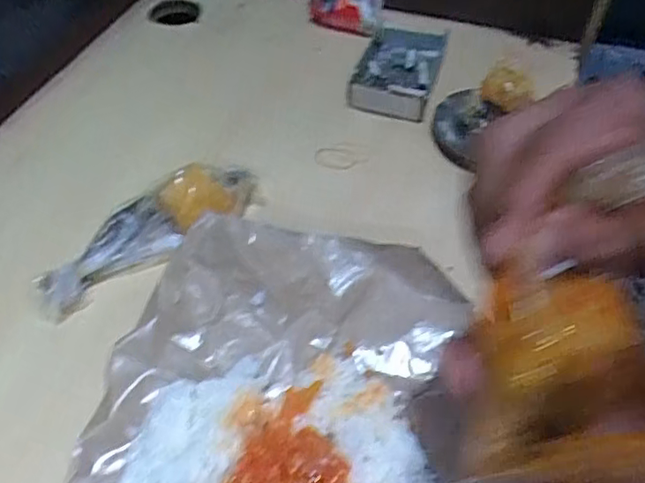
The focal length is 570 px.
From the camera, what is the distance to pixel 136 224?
44.2 centimetres

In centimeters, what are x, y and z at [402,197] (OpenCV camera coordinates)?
(7.2, -3.9, 51.4)

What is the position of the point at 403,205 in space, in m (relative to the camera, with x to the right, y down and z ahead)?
(0.072, -0.032, 0.510)

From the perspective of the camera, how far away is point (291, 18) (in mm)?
701

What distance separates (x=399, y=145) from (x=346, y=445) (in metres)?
0.31

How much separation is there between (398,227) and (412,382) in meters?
0.15

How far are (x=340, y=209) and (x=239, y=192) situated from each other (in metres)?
0.09

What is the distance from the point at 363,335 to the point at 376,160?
0.20 metres

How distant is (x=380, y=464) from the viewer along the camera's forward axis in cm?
33.4

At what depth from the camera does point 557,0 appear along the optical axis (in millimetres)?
751

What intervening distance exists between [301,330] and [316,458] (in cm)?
9.6

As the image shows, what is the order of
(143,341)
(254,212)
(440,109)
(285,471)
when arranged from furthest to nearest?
(440,109), (254,212), (143,341), (285,471)

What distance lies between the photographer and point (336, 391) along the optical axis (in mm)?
372

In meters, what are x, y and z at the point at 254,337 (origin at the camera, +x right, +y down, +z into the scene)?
(-0.047, 0.066, 0.397)

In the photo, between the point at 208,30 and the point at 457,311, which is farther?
the point at 208,30

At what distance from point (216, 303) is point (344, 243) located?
9.8 cm

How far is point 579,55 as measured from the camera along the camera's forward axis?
2.196 ft

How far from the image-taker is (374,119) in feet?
1.94

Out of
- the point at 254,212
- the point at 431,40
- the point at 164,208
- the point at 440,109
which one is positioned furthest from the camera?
the point at 431,40

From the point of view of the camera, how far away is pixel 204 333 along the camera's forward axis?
395 millimetres

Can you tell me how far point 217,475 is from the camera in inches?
12.74

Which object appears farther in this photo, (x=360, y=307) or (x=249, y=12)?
(x=249, y=12)

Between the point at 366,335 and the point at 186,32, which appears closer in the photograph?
the point at 366,335
